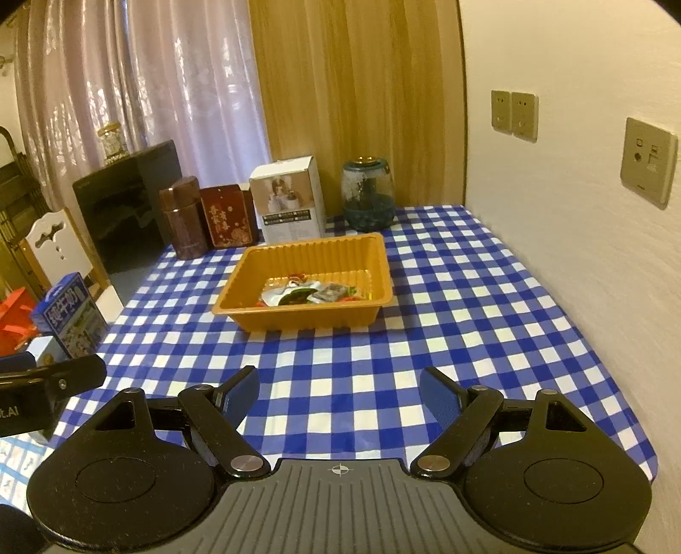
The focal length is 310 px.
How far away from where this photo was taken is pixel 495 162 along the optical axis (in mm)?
618

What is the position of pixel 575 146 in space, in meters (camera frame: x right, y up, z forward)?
(0.359, 0.226, 0.348)

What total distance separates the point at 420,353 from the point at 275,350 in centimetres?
21.5

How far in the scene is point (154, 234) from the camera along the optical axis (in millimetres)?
905

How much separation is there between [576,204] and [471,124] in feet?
1.398

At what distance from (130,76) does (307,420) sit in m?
1.869

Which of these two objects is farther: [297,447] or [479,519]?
[297,447]

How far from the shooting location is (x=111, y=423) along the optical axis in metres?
0.065

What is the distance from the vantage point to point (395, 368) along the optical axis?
419 millimetres

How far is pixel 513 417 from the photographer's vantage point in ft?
0.258

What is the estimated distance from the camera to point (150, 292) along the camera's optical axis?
0.650m

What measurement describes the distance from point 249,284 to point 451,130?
63.1 cm

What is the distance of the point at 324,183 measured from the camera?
0.789 meters

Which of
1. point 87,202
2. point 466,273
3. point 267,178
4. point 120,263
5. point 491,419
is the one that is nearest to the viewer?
point 491,419

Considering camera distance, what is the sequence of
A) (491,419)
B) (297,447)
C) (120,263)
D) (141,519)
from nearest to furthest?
(141,519)
(491,419)
(297,447)
(120,263)

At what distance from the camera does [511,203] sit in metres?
0.587

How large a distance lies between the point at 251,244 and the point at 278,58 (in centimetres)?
47.3

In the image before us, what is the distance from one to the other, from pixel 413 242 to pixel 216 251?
1.600 feet

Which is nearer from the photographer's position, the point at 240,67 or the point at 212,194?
the point at 212,194

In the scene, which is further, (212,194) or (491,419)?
(212,194)

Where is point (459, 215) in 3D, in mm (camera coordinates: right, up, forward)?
(315, 208, 781)

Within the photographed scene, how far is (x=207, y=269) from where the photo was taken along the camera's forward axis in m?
0.700

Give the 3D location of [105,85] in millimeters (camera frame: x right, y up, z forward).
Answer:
(-1296, 1157, 1113)
